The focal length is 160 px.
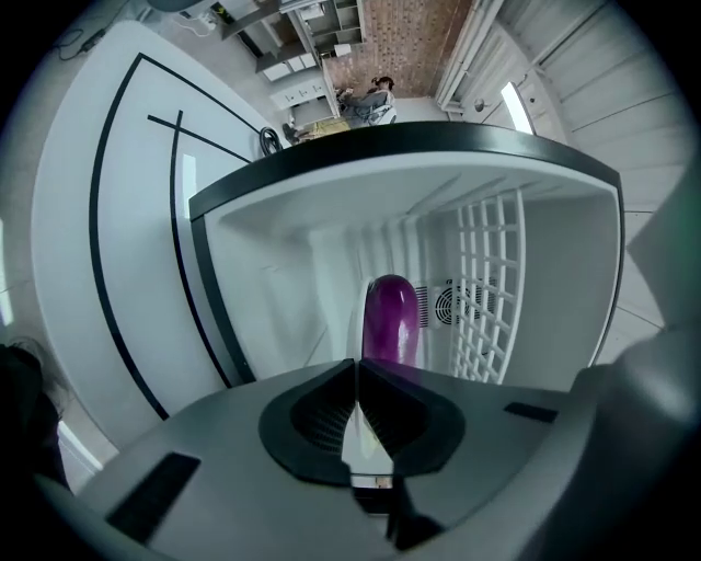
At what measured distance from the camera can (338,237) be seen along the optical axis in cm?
31.0

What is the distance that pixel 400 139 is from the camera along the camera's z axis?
0.259ft

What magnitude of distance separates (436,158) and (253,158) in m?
0.287

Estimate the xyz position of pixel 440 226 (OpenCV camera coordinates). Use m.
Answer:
(0.165, -0.101, 0.280)

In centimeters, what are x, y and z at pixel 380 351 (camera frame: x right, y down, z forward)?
(2.2, 5.5, 12.2)

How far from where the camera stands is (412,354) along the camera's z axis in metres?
0.127

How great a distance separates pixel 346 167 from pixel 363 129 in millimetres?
27

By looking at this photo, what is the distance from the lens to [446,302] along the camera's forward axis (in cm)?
30.8

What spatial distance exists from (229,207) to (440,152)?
0.479ft

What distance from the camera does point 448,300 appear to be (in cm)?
30.6

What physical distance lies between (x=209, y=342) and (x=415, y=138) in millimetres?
243

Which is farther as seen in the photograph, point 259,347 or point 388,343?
point 259,347

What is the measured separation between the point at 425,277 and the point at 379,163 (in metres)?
0.266

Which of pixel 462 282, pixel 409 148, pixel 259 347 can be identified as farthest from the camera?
pixel 462 282

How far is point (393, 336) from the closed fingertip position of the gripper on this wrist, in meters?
0.028

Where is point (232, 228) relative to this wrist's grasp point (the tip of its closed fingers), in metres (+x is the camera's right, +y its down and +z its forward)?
(-0.112, -0.098, 0.012)

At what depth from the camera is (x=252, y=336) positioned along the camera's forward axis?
0.140 m

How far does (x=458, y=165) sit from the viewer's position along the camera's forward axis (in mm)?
83

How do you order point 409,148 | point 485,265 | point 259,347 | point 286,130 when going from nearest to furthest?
point 409,148, point 259,347, point 485,265, point 286,130

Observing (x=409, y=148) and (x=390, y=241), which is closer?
(x=409, y=148)

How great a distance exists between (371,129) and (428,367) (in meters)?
0.447

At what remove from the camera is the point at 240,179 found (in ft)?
0.295

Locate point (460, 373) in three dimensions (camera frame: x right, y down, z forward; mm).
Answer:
(233, 200, 292)

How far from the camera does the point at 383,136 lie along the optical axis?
0.079 meters

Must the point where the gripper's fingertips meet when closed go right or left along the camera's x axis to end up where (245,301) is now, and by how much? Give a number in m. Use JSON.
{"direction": "left", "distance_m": 0.107}

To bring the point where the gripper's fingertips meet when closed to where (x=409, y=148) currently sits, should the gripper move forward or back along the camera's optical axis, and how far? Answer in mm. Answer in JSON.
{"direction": "back", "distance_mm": 30}

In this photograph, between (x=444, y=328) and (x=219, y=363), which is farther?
(x=444, y=328)
